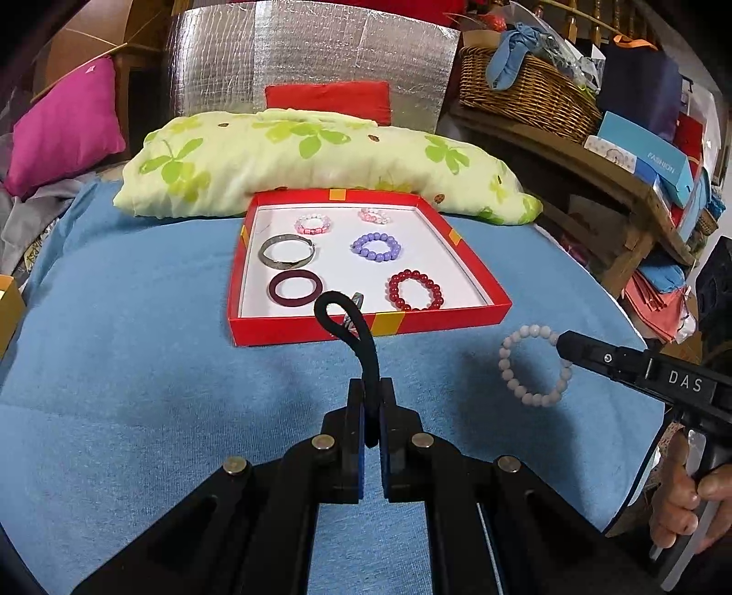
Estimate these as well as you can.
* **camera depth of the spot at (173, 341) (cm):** 20.2
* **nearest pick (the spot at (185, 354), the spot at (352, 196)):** spot at (185, 354)
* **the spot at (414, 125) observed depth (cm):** 84.7
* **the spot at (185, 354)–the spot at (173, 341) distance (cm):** 2.1
